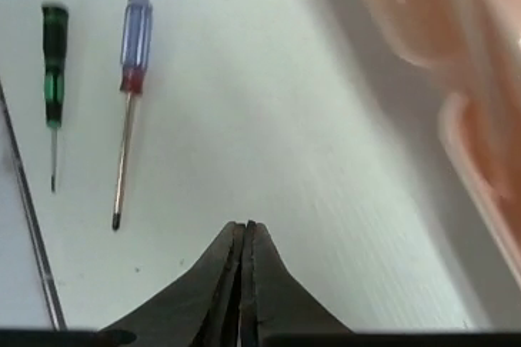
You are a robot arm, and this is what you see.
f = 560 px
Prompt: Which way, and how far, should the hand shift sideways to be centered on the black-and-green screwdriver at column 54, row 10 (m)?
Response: 0.163 m to the left

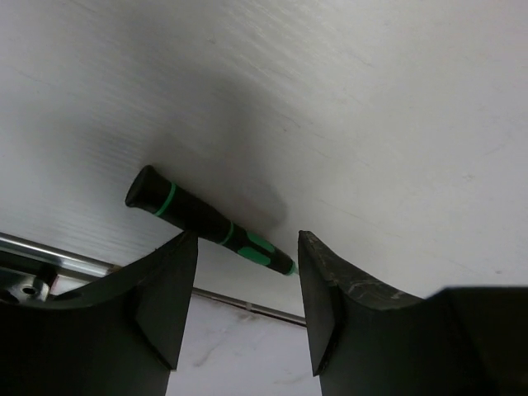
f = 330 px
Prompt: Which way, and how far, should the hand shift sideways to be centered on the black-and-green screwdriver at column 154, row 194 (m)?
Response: 0.038 m to the left

